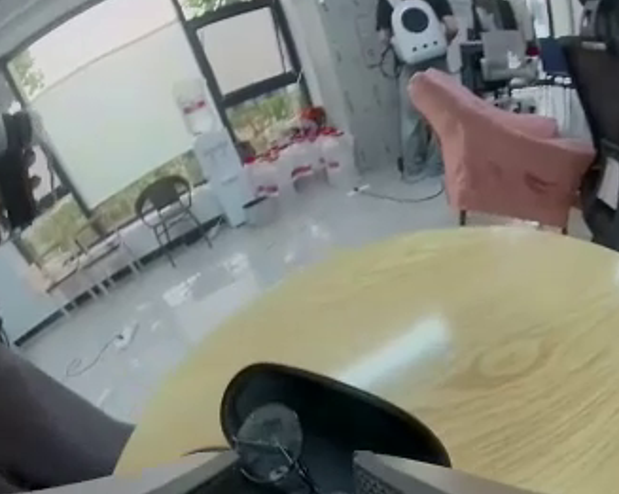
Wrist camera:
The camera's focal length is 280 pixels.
Check whether point (334, 324) lies at a greater depth than point (555, 364).
A: No B: Yes
-> B
Depth estimate for point (247, 163), please.
A: 4.08m B: 2.70m C: 6.15m
-> B
Point (199, 354) is it farther from camera than point (105, 205)?
A: No B: Yes
-> A
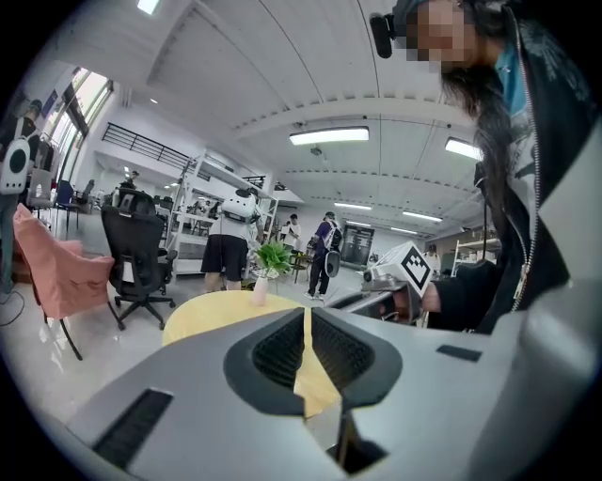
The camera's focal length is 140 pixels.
Check whether point (293, 354) lies at a greater depth than the table at (202, 315).
A: No B: Yes
-> A
Depth estimate for point (246, 147), please.
A: 2.78m B: 0.62m C: 1.32m
-> A
Point (429, 195) is it farther from camera than point (352, 153)?
A: No B: Yes
-> B
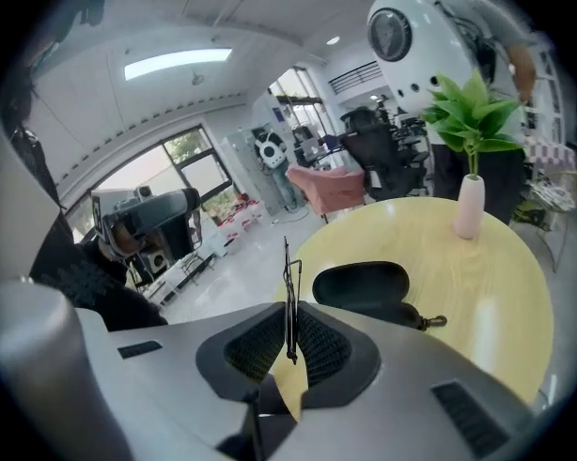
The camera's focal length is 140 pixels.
Check whether point (218, 115) lies at a greater depth than point (362, 248).
A: Yes B: No
-> A
Depth estimate for point (413, 314), please.
A: 0.14m B: 0.27m
-> A
Point (305, 263) is it farther from camera than point (196, 268)?
A: No B: Yes
-> A
